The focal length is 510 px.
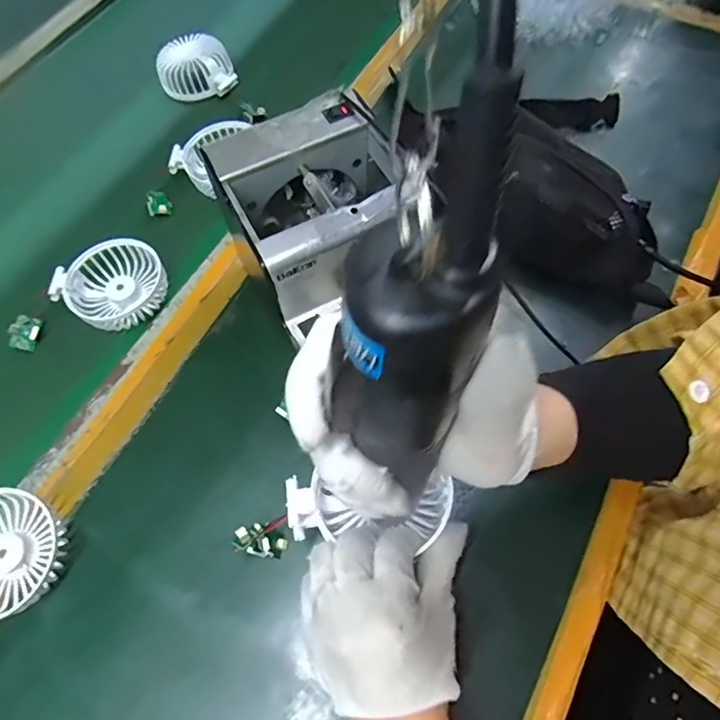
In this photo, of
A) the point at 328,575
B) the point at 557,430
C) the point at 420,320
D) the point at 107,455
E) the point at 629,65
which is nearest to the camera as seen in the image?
the point at 420,320

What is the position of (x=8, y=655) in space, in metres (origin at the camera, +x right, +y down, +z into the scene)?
(-0.248, 0.209, 0.363)

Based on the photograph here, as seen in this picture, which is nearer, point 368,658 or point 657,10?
point 368,658

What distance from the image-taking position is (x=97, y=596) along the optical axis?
37.9 cm

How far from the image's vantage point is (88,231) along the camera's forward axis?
21.06 inches

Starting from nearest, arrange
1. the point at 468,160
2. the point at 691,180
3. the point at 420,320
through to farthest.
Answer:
1. the point at 420,320
2. the point at 468,160
3. the point at 691,180

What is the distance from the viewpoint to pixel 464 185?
1.540 ft

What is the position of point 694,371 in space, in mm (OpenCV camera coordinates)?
(187, 6, 287)

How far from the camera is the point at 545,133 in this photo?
45.7 cm

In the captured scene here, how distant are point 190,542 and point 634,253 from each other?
1.400 ft

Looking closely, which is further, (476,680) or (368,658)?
(476,680)

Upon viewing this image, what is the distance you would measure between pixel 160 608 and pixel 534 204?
1.440 ft

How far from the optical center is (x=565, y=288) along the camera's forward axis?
45.9 cm

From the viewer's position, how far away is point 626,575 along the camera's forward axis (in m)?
0.361

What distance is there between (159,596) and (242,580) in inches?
2.44

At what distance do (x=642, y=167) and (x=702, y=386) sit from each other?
13.73 inches

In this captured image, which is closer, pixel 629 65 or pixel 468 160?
pixel 468 160

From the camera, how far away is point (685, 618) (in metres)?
0.263

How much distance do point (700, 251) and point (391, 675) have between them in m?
0.465

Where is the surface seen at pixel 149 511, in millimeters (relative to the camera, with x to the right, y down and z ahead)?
(-164, 119, 401)

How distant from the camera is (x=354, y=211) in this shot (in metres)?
0.338

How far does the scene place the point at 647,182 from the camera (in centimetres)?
53.3

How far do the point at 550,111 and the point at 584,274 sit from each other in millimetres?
229
